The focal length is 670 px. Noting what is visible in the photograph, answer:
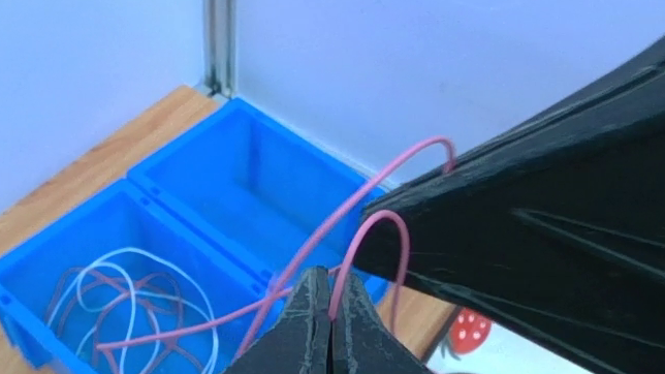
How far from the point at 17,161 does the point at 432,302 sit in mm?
455

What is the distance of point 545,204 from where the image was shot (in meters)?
0.13

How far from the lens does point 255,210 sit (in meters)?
0.75

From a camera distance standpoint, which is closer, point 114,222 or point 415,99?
point 114,222

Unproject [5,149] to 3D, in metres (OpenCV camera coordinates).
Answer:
(-0.328, -0.038, 0.672)

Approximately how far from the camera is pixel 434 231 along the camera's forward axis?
13.9 centimetres

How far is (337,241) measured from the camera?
71.8cm

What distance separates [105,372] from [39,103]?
28.0cm

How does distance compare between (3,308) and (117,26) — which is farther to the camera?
(117,26)

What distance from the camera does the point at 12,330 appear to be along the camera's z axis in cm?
53.3

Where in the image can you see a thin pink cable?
(379,215)

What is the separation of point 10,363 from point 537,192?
1.961 ft

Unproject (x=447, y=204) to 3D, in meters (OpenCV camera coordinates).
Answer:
(0.023, 0.004, 0.135)

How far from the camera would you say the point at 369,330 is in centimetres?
10.4

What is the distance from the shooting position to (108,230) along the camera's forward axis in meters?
0.62

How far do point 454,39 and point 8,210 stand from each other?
1.652ft

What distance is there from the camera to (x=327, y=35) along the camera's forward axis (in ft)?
2.57

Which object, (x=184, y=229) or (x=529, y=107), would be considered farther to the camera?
(x=529, y=107)
